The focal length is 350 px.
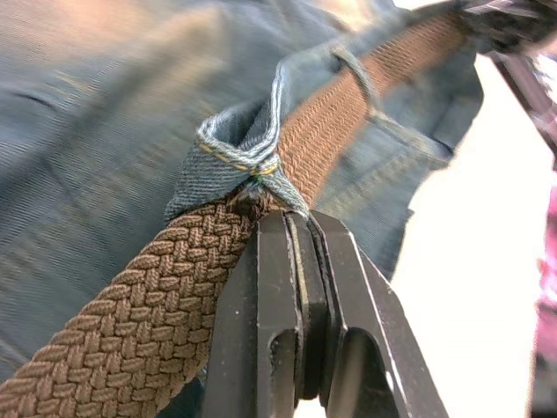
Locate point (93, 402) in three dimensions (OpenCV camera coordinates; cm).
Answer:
(-3.8, 3.9, 7.0)

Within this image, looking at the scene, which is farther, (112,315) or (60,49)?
(60,49)

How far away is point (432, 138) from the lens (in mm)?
235

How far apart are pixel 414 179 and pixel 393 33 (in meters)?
0.091

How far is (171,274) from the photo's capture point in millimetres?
82

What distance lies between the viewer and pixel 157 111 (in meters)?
0.205

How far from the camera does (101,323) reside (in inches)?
2.98

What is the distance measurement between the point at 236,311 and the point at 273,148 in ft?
0.153

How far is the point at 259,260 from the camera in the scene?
0.067 metres

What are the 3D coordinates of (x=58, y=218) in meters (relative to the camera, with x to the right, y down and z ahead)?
(-0.105, 0.005, 0.165)

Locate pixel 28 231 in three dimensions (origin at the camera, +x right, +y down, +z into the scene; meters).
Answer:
(-0.115, 0.010, 0.159)

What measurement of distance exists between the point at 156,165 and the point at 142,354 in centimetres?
13.5

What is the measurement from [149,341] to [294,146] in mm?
77

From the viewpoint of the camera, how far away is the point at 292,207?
0.086 m

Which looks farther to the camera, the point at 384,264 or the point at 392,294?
the point at 384,264

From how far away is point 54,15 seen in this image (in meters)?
0.212

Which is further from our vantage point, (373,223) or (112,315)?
(373,223)

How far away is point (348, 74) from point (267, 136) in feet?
0.362

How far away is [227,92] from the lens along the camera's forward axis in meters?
0.225

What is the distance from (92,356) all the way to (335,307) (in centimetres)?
5.2

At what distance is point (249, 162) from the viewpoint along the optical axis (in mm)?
86
